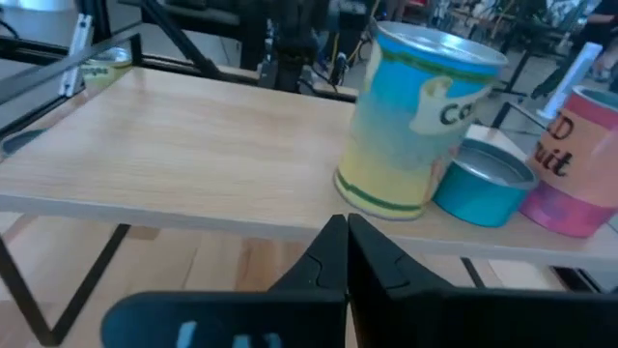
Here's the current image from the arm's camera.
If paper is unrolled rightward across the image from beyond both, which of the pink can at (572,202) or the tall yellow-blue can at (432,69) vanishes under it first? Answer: The tall yellow-blue can.
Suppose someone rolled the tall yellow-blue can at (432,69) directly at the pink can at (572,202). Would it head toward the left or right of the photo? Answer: Right.
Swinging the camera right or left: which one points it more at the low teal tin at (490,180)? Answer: Right.
